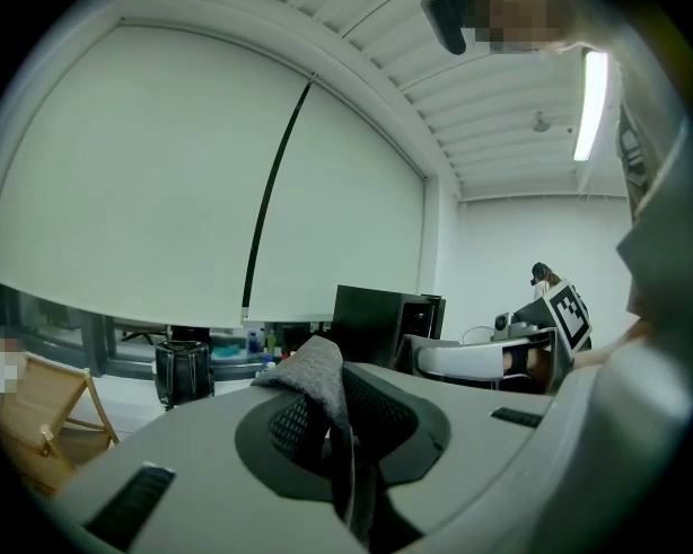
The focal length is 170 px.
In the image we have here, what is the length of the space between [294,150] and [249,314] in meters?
0.933

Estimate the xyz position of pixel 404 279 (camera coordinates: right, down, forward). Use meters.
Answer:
(0.587, 0.023, 1.675)

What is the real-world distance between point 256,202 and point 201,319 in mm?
609

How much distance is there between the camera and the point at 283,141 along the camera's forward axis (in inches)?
30.59

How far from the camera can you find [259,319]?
790mm

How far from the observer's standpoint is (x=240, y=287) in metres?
0.723

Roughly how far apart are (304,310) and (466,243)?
2663mm

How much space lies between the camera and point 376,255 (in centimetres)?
134.9

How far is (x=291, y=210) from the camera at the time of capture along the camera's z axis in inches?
33.82

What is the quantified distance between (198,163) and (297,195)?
0.526 meters

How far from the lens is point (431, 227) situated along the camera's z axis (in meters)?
1.833

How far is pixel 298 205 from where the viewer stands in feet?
2.895

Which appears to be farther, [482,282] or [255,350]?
[482,282]

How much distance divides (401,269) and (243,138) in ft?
5.147

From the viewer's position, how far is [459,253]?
241.4cm

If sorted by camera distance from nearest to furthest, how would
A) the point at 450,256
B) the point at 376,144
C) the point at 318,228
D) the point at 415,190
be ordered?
the point at 318,228
the point at 376,144
the point at 415,190
the point at 450,256

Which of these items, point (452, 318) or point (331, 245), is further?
point (452, 318)

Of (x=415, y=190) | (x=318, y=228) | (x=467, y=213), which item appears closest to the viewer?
(x=318, y=228)

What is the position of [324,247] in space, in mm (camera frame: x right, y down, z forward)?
(-133, -179, 1017)

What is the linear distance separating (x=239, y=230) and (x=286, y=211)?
0.262 meters

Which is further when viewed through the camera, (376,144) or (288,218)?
(376,144)

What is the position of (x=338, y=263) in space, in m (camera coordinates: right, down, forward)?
(-0.055, -0.088, 1.095)

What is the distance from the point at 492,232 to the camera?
2.108m
